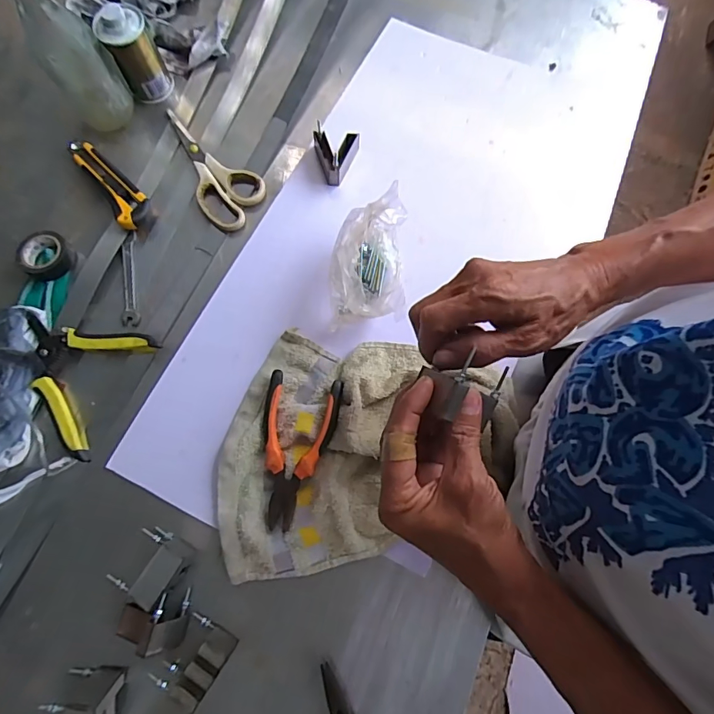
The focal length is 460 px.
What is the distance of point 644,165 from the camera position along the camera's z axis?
1452 mm

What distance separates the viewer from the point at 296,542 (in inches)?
17.53

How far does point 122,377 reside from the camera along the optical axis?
49.2cm

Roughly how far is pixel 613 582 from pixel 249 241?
1.521ft

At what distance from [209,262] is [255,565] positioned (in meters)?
0.333

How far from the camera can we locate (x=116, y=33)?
0.506 meters

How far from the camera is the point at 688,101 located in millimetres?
1512

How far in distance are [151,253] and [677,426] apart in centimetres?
52.8

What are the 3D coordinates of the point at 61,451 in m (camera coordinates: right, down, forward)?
(-0.307, 0.098, 0.473)

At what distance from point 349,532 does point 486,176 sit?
43.3 cm

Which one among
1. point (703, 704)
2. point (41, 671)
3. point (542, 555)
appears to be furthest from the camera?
point (41, 671)

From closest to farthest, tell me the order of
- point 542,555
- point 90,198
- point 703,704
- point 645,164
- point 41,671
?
1. point 703,704
2. point 542,555
3. point 41,671
4. point 90,198
5. point 645,164

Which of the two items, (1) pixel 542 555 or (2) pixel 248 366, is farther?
(2) pixel 248 366

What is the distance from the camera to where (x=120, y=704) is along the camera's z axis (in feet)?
1.378

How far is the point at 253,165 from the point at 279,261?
0.133 m

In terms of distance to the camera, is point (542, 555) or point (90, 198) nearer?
point (542, 555)

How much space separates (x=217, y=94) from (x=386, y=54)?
233 millimetres

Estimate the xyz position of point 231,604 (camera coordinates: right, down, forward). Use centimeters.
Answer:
(-12.1, 23.9, 44.0)

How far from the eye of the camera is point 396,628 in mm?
438

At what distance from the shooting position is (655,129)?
1484 mm

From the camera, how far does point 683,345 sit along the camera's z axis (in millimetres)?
246

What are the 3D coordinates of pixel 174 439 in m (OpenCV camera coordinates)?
(-0.187, 0.085, 0.468)
